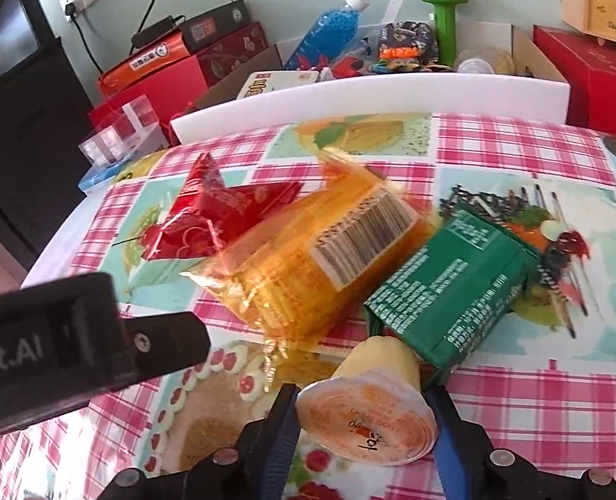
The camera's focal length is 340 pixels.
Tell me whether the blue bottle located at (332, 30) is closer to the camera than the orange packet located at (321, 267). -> no
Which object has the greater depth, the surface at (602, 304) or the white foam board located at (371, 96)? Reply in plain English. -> The white foam board located at (371, 96) is the farther one.
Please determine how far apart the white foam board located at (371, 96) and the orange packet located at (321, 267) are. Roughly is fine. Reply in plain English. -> Just about 21cm.
